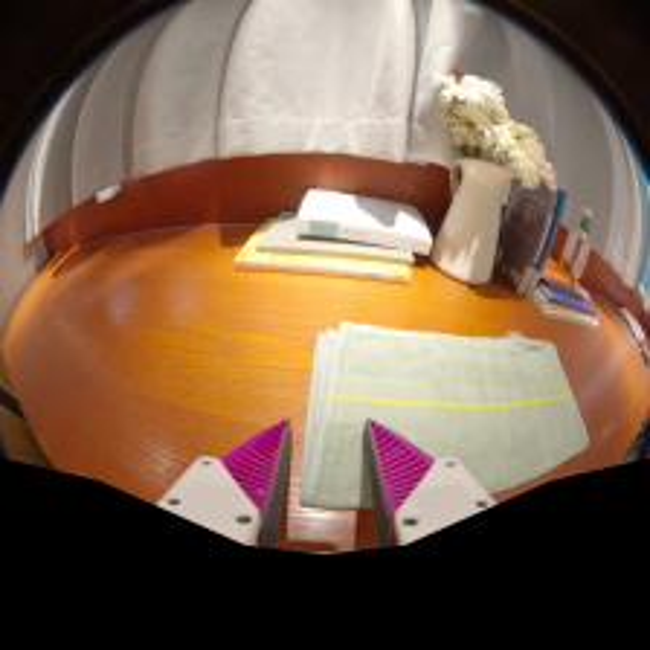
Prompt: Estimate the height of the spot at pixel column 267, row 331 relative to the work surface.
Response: ~0.0 cm

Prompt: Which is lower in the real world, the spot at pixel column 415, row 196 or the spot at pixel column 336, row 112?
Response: The spot at pixel column 415, row 196

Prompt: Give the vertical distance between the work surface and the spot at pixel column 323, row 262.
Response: ~1.7 cm

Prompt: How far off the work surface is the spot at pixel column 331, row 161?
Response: ~15.1 cm

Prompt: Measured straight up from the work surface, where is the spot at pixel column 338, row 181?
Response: ~10.6 cm

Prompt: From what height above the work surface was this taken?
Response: ~20.6 cm

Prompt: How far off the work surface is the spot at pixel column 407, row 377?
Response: ~0.0 cm

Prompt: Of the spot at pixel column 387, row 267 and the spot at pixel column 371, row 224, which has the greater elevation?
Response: The spot at pixel column 371, row 224

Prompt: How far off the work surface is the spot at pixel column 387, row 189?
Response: ~10.2 cm

